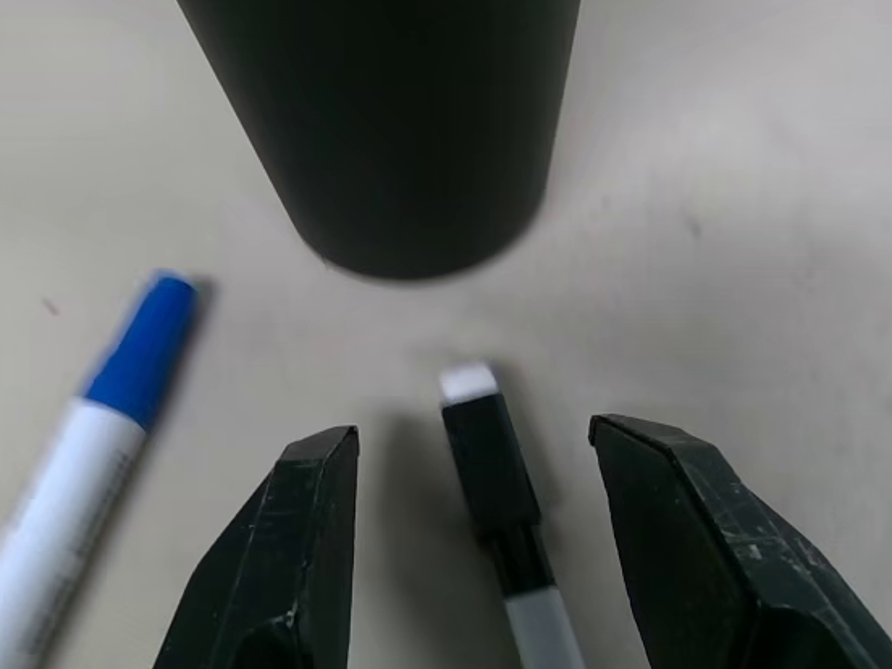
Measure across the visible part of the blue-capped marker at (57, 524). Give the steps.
Physical size ~ 1.5 cm
Edges: (19, 507), (98, 544)
Size in pixels = sqrt((98 - 19)**2 + (544 - 507)**2) = 87 px
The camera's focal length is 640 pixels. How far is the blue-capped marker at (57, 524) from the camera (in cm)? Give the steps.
Distance from the camera = focal length * physical size / size in pixels = 640 * 1.5 / 87 = 11.0 cm
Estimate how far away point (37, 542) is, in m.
0.111
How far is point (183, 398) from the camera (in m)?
0.132
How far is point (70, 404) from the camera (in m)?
0.134
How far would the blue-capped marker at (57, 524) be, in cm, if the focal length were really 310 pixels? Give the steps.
Distance from the camera = focal length * physical size / size in pixels = 310 * 1.5 / 87 = 5.3 cm
